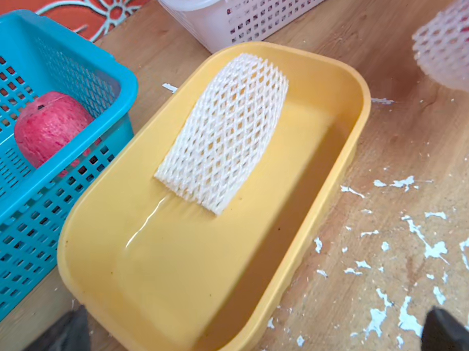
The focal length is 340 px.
How long is the yellow tub seen at [176, 274] please, in centimeters? A rough figure will do.
=> It's 24 cm long.
